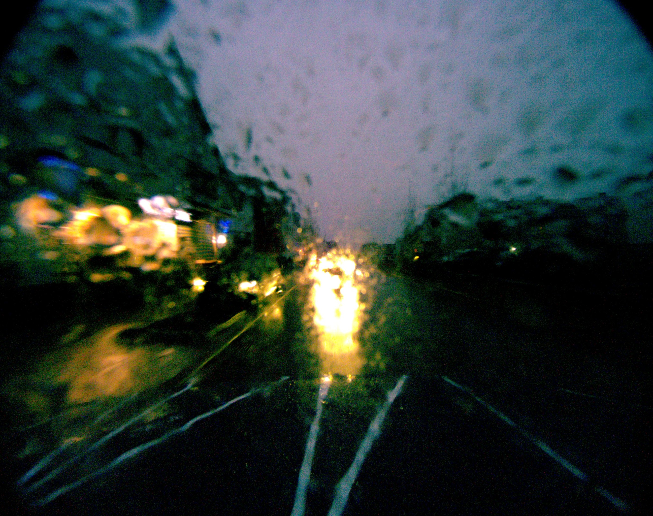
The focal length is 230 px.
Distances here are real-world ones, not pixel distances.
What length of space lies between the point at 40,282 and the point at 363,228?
1562 inches

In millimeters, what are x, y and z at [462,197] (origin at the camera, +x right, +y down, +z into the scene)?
(6366, -2970, 10803)

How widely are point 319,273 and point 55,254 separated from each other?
37.8 feet

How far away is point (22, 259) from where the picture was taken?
495cm

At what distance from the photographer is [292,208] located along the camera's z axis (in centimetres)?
3860

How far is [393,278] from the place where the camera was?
47.7 feet

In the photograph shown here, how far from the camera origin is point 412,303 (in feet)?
24.6

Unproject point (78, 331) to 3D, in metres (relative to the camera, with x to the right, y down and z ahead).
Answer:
(-5.74, 1.64, 5.29)

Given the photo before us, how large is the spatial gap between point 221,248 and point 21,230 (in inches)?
313

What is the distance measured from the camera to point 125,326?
18.2 ft

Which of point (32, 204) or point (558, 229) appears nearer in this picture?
point (32, 204)

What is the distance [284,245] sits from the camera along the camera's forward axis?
33030mm

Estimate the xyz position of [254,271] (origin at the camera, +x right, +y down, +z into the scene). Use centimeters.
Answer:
(-258, 38, 806)

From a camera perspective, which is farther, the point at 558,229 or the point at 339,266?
the point at 558,229

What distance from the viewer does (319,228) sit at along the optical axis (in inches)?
1275

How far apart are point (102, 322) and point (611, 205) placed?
144 feet

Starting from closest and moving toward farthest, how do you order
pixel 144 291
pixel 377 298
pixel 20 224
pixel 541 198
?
pixel 20 224
pixel 144 291
pixel 377 298
pixel 541 198

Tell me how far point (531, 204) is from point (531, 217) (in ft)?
12.0

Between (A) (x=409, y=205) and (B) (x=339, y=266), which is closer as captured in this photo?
(B) (x=339, y=266)

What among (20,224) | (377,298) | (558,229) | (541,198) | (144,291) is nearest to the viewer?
(20,224)

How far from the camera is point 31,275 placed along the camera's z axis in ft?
16.7

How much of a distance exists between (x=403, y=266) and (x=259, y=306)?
12813 mm

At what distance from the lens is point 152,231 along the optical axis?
328 inches
